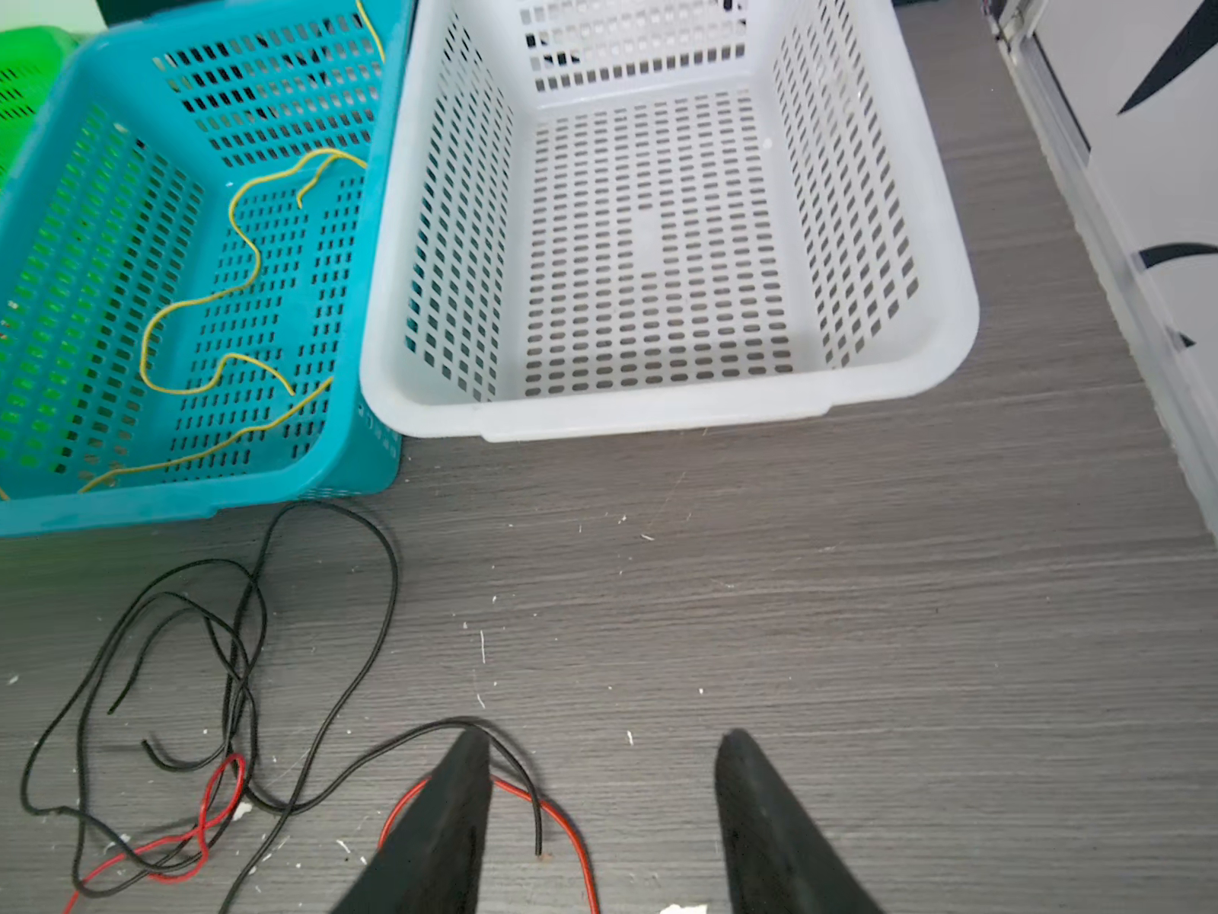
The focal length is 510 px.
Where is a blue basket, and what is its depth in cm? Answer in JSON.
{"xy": [199, 97], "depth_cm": 39.0}
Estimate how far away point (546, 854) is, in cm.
25.1
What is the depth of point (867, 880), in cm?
22.9
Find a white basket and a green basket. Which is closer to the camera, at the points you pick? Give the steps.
White basket: at (671, 245), depth ~ 35.1 cm
Green basket: at (22, 55), depth ~ 40.0 cm
Depths: 35.1 < 40.0
Closer to the camera: white basket
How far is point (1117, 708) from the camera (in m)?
0.235
